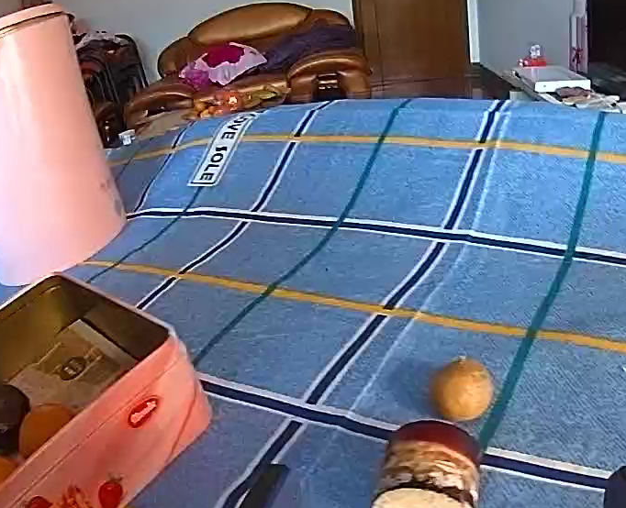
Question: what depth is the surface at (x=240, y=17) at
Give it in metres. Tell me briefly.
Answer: Close to 3.7 m.

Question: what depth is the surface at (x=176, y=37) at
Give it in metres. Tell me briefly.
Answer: Close to 4.0 m.

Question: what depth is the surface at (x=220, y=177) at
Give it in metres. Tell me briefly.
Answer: Close to 0.5 m.

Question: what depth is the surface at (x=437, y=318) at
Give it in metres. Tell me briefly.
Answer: Close to 0.3 m.

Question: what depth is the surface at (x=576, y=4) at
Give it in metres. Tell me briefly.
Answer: Close to 2.1 m.

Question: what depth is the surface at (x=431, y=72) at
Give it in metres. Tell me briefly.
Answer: Close to 4.3 m.

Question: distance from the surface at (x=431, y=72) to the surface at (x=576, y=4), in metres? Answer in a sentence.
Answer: The distance is about 2.2 m.

